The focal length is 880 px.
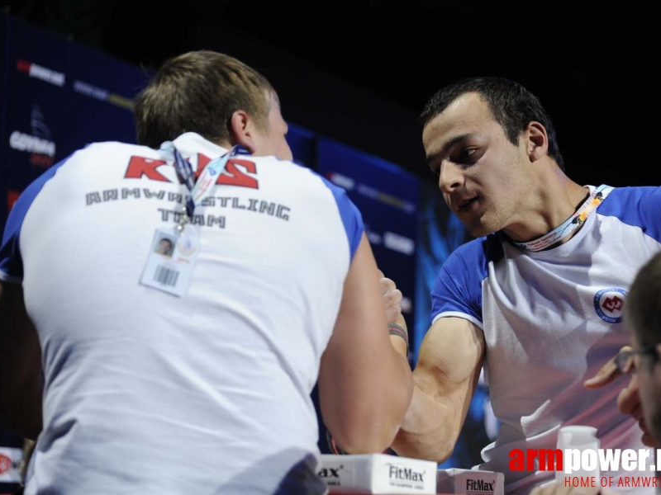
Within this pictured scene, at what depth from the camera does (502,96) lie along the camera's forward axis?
7.82 ft

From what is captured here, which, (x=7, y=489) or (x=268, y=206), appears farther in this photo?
(x=7, y=489)

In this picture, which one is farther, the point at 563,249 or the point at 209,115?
the point at 563,249

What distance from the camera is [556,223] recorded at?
226 cm

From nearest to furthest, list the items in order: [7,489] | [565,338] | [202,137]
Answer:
1. [202,137]
2. [565,338]
3. [7,489]

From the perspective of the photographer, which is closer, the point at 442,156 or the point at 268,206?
the point at 268,206

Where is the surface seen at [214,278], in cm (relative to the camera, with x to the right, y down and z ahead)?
(-16, 4, 119)

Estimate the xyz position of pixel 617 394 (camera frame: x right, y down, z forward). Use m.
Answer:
(0.69, 0.35, 2.10)

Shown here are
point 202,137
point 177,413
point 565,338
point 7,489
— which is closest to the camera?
point 177,413

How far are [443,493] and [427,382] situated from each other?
2.15ft

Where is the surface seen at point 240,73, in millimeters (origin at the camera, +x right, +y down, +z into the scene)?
(-148, -289, 1458)

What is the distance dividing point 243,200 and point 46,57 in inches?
107

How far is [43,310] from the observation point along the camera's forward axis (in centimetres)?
120

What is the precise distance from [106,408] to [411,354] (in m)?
3.93

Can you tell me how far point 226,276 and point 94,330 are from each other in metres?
0.19

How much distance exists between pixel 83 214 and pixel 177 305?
7.6 inches

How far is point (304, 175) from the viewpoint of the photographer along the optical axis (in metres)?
1.31

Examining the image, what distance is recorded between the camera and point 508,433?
222 cm

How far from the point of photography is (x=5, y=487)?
327cm

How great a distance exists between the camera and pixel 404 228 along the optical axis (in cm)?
520

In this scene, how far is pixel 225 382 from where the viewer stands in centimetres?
114

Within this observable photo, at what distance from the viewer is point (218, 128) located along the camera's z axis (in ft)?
4.59

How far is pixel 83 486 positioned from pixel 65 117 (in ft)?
9.22
